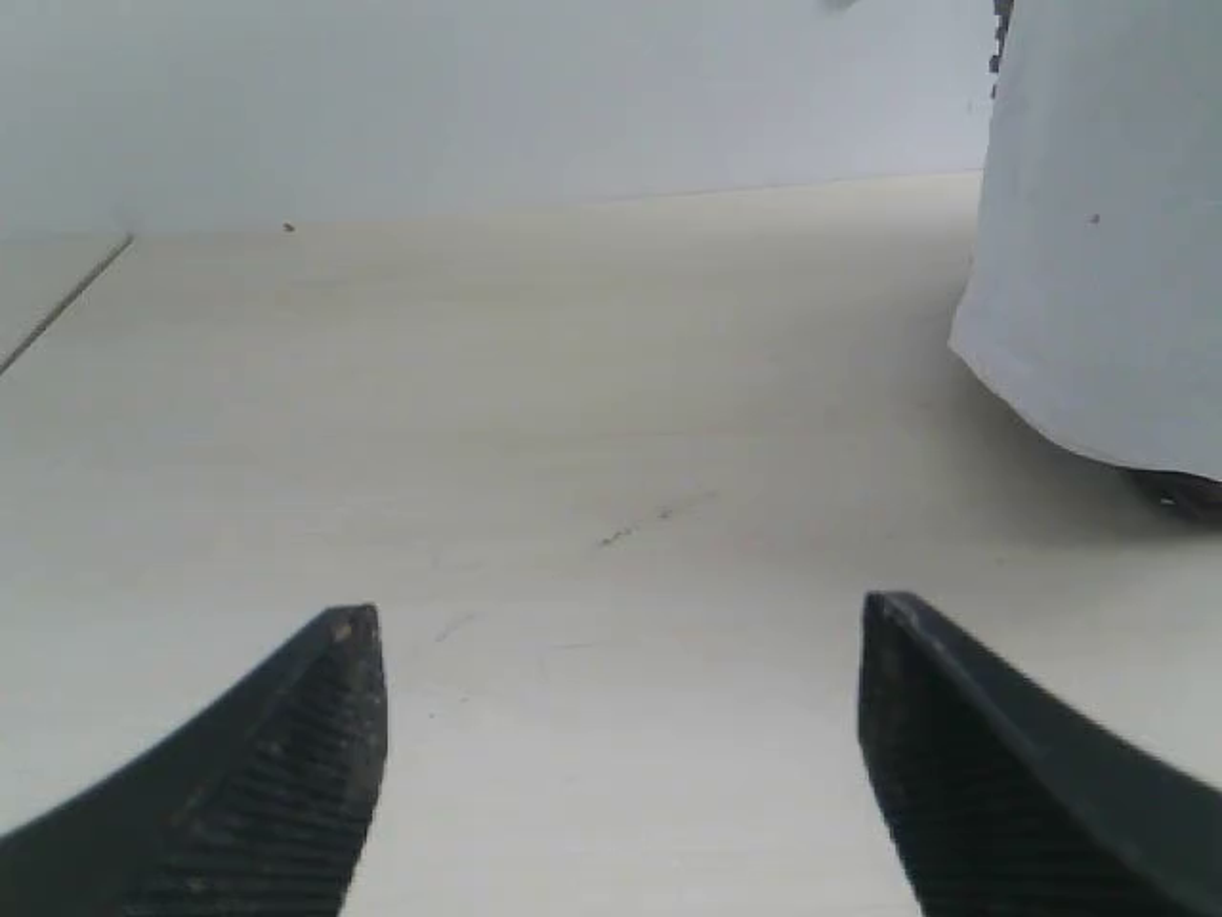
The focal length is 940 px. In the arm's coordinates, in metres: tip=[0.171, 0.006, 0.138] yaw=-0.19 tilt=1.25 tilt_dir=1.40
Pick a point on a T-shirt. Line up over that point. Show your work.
T-shirt: pixel (1117, 251)
Spot straight below the gripper: below the image
Gap right in the image ≈ 0.164 m
Gap up in the image ≈ 0.207 m
Image right, in the arm's axes = (cos(yaw), sin(yaw)) = (cos(-0.19), sin(-0.19)) = (0.982, -0.189)
Image up, in the arm's axes = (-sin(yaw), cos(yaw)) = (0.189, 0.982)
Move = gap right × image right + gap up × image up = 0.164 × (0.982, -0.189) + 0.207 × (0.189, 0.982) = (0.200, 0.172) m
Target = tip + move = (0.171, 0.006) + (0.200, 0.172) = (0.371, 0.178) m
Length of the move = √(0.200² + 0.172²) = 0.264 m
Lined up before moving (within 0.02 m)? 0.264 ≥ 0.02, so no
